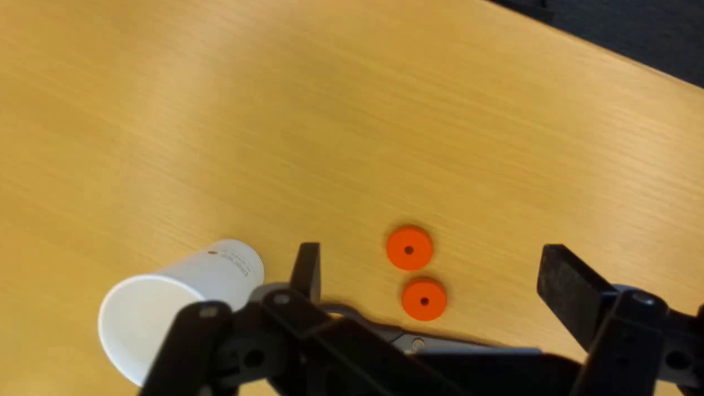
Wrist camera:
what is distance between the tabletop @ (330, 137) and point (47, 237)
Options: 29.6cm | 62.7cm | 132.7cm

29.6cm

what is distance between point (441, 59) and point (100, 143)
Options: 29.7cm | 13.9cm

29.7cm

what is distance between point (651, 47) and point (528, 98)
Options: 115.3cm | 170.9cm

115.3cm

